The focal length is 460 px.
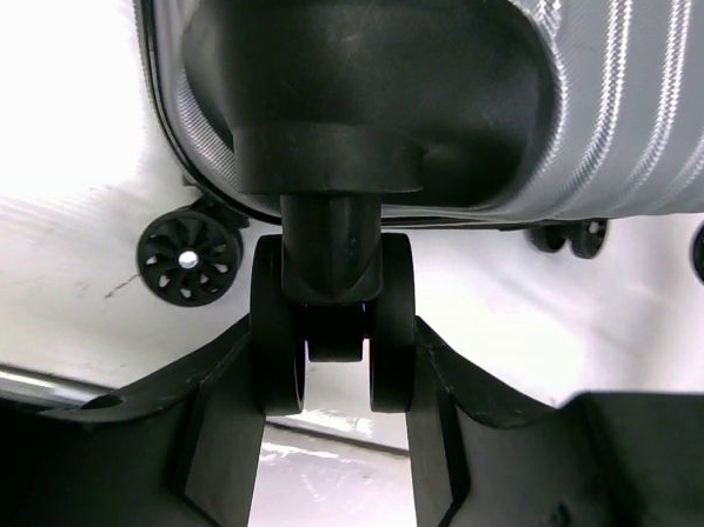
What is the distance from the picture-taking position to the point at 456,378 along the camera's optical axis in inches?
3.56

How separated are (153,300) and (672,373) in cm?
57.7

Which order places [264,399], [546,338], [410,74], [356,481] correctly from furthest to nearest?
[546,338] > [356,481] > [264,399] > [410,74]

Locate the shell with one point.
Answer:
(638, 92)

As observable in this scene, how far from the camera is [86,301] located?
10.41 inches

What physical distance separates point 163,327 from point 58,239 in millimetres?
77

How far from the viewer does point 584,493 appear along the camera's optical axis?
3.8 cm

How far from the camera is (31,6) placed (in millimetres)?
231

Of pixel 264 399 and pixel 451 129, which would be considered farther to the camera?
pixel 264 399

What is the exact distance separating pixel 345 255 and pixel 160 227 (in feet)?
0.53

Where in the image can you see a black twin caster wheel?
(332,321)

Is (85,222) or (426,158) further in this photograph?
(85,222)

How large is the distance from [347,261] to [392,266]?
23mm

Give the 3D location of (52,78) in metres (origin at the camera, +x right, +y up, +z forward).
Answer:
(-0.157, 0.097, 0.240)

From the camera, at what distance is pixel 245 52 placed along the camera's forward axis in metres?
0.08

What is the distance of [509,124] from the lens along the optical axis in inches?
3.79

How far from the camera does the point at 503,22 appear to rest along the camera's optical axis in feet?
0.29

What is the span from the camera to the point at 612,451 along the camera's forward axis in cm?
3.4

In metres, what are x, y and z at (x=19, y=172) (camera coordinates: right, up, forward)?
(-0.175, 0.048, 0.241)
